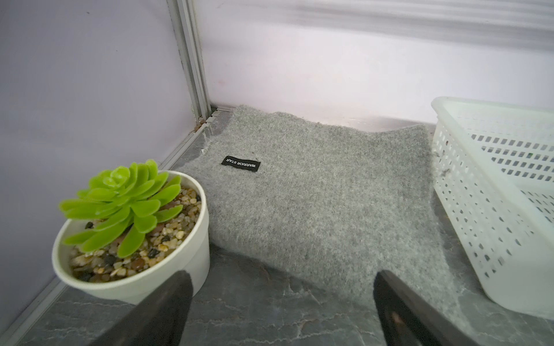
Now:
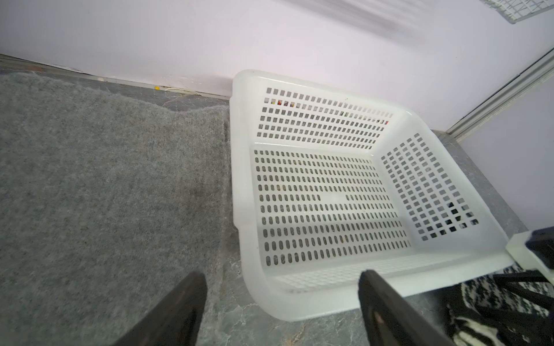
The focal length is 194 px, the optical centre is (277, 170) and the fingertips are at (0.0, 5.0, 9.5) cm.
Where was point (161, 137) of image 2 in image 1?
[366, 149]
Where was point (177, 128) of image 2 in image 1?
[381, 142]
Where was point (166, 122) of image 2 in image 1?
[371, 138]
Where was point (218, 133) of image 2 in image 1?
[425, 144]
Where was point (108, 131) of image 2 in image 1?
[327, 144]
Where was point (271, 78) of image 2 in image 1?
[467, 103]
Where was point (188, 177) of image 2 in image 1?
[395, 181]
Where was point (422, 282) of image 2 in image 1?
out of view
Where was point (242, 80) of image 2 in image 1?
[440, 104]
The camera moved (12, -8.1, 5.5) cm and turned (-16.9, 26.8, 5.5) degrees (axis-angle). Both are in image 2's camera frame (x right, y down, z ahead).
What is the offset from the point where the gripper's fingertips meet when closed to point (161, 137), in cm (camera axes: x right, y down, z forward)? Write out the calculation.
In image 1: (366, 149)
Lens distortion: small
Without the rotation = (366, 149) rotated by (16.9, -26.8, -5.5) degrees = (267, 87)
Shift in x = 267 - 161 = 106 px
Pixels from centre = 267 - 277 = -10 px
Depth = (focal length * move right - pixels from centre * move ahead) / shift = (194 * 12 - (-10) * 5.5) / 106 = (2328 - (-55)) / 106 = 2383 / 106 = 22.5 cm
Right of the camera ≈ -13.6 cm
Down from the camera ≈ -3.6 cm
Offset = (right, down, depth) - fingertips = (-13.6, -3.6, 22.5) - (0.0, 5.0, 9.5) = (-13.6, -8.6, 13.0) cm
Would closing now pinch that exact spot? no
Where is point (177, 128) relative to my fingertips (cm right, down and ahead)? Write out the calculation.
In image 1: (381, 142)
Lens distortion: small
Without the rotation = (381, 142) rotated by (16.9, -26.8, -5.5) degrees = (280, 80)
Shift in x = 280 - 177 = 103 px
Pixels from centre = 280 - 277 = 3 px
Depth = (focal length * move right - pixels from centre * move ahead) / shift = (194 * 12 - 3 * 5.5) / 103 = (2328 - 16.5) / 103 = 2311.5 / 103 = 22.4 cm
Right of the camera ≈ -11.6 cm
Down from the camera ≈ -4.5 cm
Offset = (right, down, depth) - fingertips = (-11.6, -4.5, 22.4) - (0.0, 5.0, 9.5) = (-11.6, -9.5, 12.9) cm
Would closing now pinch that exact spot? no
